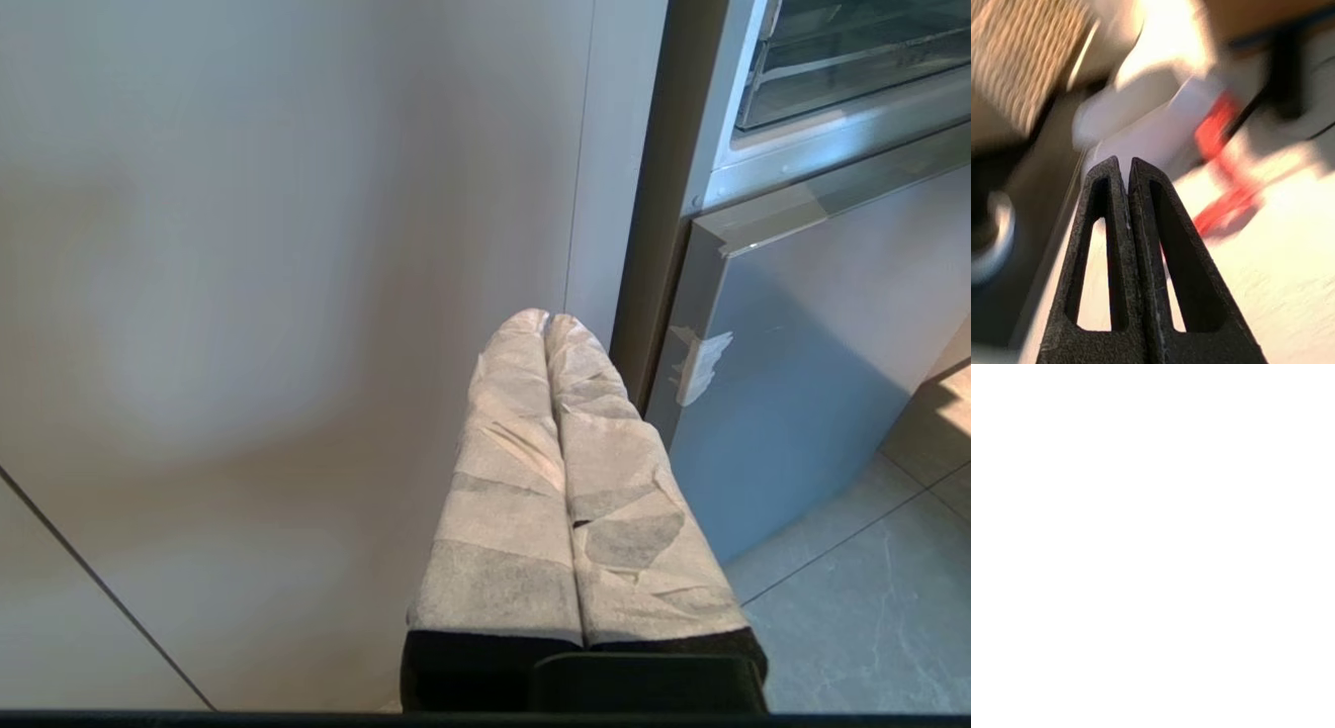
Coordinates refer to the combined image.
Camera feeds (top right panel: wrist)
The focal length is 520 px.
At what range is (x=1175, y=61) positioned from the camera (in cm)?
58.4

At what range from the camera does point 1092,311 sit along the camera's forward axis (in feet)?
1.571

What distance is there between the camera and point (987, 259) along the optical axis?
0.622 metres

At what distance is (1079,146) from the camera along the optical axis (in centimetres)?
68.1

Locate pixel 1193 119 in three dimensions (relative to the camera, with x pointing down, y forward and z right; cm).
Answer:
(-6.4, 54.8, 4.1)

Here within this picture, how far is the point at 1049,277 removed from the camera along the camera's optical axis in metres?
0.553

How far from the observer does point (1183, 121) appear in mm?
548

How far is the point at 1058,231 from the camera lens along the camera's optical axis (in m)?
0.586

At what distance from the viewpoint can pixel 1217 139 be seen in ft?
1.727
